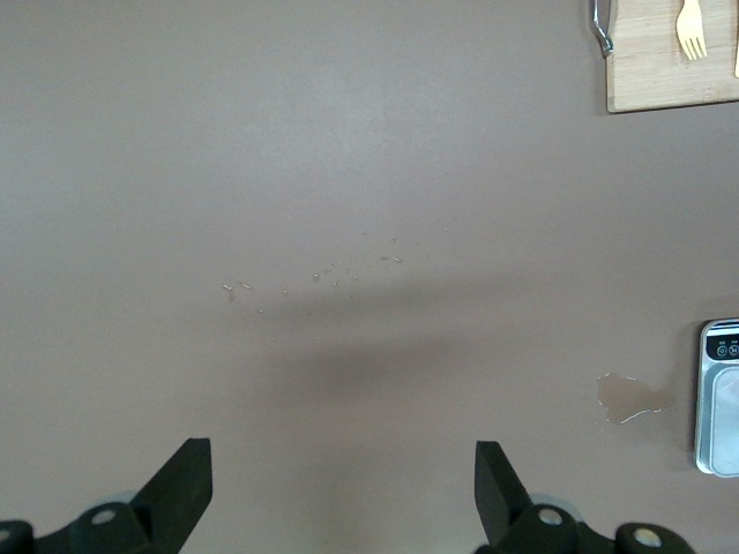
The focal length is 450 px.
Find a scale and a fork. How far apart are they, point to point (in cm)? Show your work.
Scale: pixel (717, 397), depth ≈ 53.0 cm
Fork: pixel (691, 28), depth ≈ 46.9 cm
Gap across the image ≈ 41.3 cm
Depth gap = 53.0 - 46.9 = 6.1 cm
Distance = sqrt(gap across the image^2 + depth gap^2) = sqrt(41.3^2 + 6.1^2) = 41.7 cm
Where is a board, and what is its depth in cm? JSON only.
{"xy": [671, 69], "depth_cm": 48.0}
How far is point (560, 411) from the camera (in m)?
0.569
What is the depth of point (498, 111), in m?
0.496
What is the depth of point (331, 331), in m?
0.546
